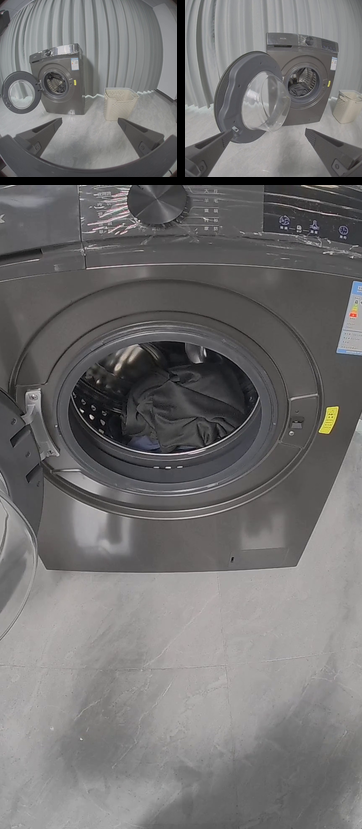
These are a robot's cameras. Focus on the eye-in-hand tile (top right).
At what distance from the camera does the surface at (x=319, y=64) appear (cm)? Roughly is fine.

about 54cm

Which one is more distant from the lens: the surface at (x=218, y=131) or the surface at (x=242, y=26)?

the surface at (x=242, y=26)

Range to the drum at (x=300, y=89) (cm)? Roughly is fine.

about 73cm

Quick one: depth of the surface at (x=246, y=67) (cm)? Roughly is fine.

about 23cm

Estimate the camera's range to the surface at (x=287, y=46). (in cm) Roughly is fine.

about 48cm

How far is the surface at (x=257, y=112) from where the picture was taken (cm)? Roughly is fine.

about 25cm

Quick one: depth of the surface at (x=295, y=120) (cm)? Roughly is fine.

about 73cm

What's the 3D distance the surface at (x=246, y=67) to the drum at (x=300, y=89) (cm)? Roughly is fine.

about 61cm

